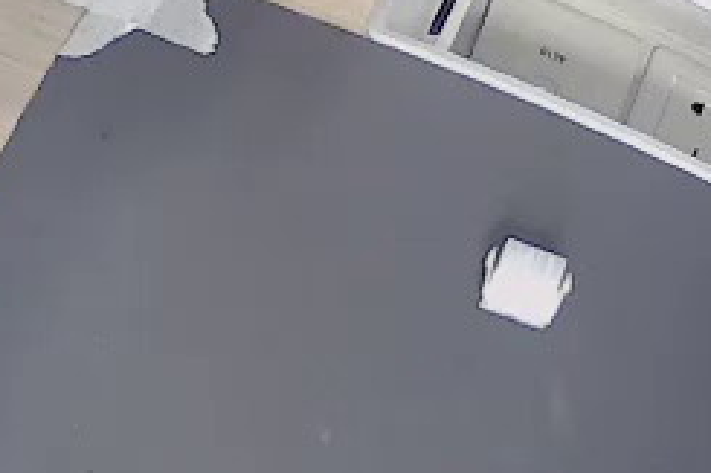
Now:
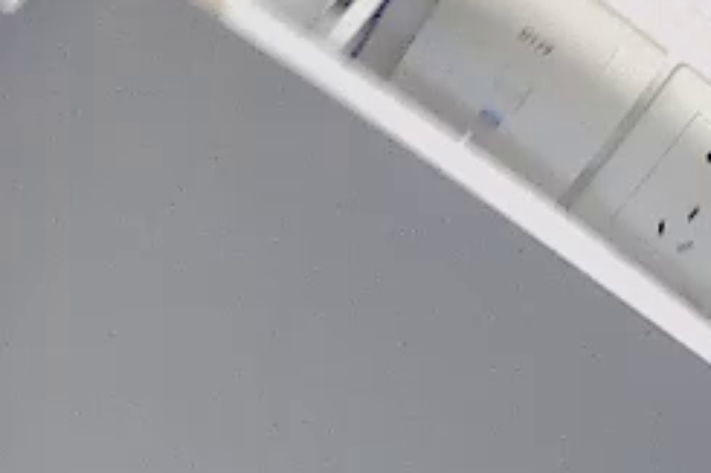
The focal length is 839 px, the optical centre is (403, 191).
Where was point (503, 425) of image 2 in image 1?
[618, 256]
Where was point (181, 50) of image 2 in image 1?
[346, 62]
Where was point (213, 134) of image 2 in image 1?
[383, 110]
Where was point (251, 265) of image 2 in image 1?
[430, 185]
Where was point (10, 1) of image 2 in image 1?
[203, 47]
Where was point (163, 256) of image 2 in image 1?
[368, 192]
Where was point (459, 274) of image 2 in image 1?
[564, 165]
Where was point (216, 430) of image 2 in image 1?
[430, 302]
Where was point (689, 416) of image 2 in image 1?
out of view
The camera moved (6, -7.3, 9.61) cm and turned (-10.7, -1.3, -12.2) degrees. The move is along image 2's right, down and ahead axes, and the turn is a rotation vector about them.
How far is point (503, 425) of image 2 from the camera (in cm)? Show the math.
Match in image 1: (618, 256)
Lens distortion: too large to triangulate
Estimated depth ≈ 20.1 cm
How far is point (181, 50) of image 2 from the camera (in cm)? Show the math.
Match in image 1: (346, 62)
Lens distortion: too large to triangulate
Estimated depth ≈ 20.7 cm
